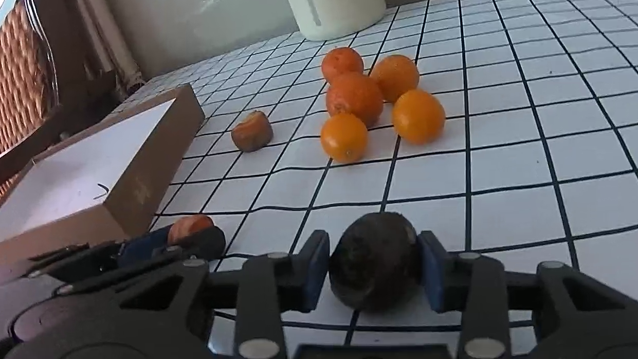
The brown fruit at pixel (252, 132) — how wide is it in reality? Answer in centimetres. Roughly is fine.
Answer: 3 cm
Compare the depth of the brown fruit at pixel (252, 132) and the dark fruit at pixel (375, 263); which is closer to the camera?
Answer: the dark fruit
